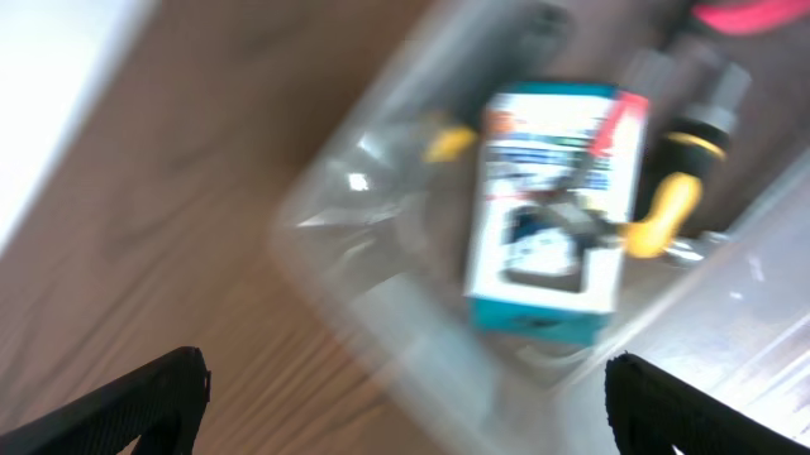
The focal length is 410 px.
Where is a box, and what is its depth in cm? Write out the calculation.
Position in the image: (544, 277)
Endpoints: (532, 335), (571, 84)
Span in pixels = sqrt((571 - 532)^2 + (335 - 84)^2) = 254 px
Real span: about 14.8 cm
Distance from the camera = focal length * real span / span in pixels = 410 * 14.8 / 254 = 23.9 cm
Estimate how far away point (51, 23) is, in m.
0.287
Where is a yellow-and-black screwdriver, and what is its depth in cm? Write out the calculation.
Position in the image: (690, 149)
Endpoints: (629, 254), (740, 67)
Span in pixels = sqrt((740 - 629)^2 + (254 - 67)^2) = 217 px
Real span: about 12.4 cm
Distance from the camera = focal length * real span / span in pixels = 410 * 12.4 / 217 = 23.4 cm
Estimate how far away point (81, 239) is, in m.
0.369
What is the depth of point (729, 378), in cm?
23.6
